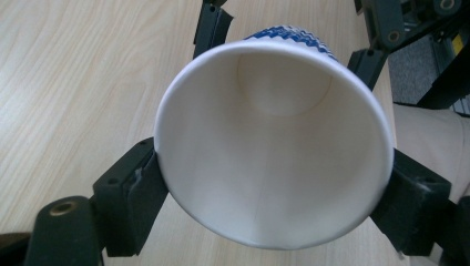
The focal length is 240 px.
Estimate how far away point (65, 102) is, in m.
0.212
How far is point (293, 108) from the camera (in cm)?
13.8
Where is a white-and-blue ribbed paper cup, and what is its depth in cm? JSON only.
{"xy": [273, 135], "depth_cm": 13.2}
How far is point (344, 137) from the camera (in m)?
0.093
